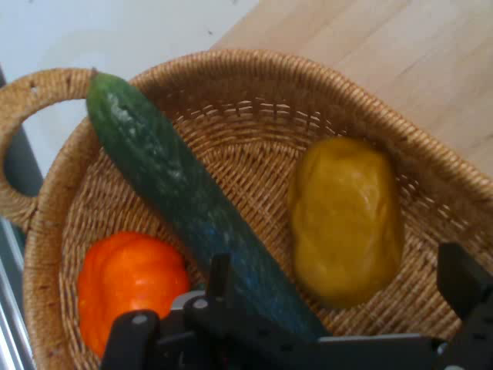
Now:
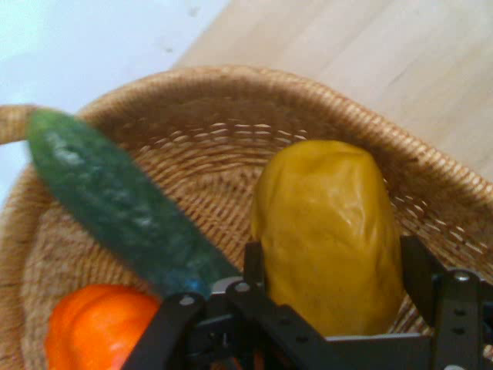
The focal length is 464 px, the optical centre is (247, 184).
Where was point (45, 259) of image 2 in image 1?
[86, 206]
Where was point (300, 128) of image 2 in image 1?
[315, 110]
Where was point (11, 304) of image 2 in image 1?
[53, 242]
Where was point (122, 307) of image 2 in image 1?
[148, 250]
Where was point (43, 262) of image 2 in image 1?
[84, 209]
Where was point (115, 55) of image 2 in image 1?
[159, 36]
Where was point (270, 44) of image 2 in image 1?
[298, 34]
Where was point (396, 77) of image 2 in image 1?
[408, 71]
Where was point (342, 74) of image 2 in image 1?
[360, 65]
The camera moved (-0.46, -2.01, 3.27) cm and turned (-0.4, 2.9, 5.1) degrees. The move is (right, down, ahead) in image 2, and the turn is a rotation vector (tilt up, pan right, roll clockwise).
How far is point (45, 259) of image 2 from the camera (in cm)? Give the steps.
Match in image 1: (86, 206)
Lens distortion: small
Without the rotation = (86, 206) rotated by (0.4, -2.9, -5.1) degrees = (62, 219)
Shift in y = 219 − 259 = -40 px
Pixels from centre = 219 − 184 = 35 px
Depth = (focal length × move down − pixels from centre × move ahead) ÷ shift = (464 × (-2.01) − 35 × 3.27) ÷ (-40) = (-932.64 − 114.45) ÷ (-40) = -1047.09 ÷ (-40) = 26.2 cm
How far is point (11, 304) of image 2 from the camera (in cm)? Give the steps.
Match in image 1: (53, 242)
Lens distortion: small
Without the rotation = (53, 242) rotated by (0.4, -2.9, -5.1) degrees = (31, 258)
Shift in y = 258 − 304 = -46 px
Pixels from centre = 258 − 184 = 74 px
Depth = (focal length × move down − pixels from centre × move ahead) ÷ shift = (464 × (-2.01) − 74 × 3.27) ÷ (-46) = (-932.64 − 241.98) ÷ (-46) = -1174.62 ÷ (-46) = 25.5 cm
